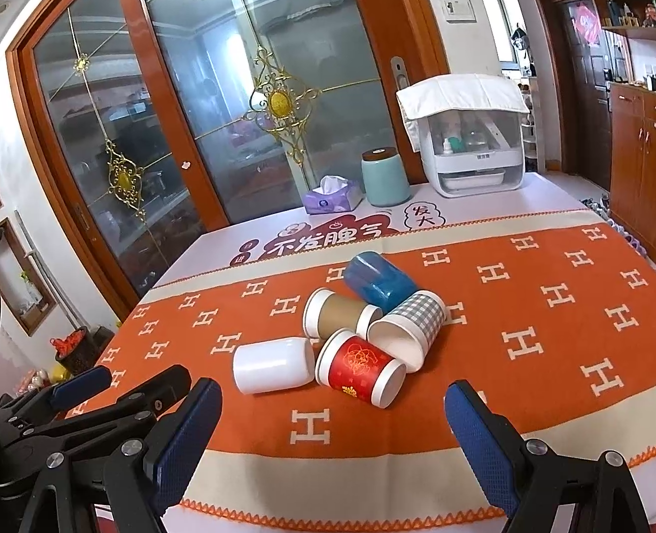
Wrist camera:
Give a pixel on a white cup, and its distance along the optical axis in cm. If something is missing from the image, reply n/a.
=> (274, 371), 35.5 centimetres
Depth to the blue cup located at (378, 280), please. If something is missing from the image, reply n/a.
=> 43.6 centimetres
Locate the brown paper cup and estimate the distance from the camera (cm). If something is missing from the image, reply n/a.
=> (339, 313), 39.6 centimetres
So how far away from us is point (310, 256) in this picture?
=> 68.2 centimetres
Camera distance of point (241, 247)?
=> 87.1 centimetres
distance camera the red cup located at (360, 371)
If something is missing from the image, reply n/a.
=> 30.7 centimetres
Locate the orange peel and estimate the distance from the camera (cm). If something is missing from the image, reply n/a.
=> n/a
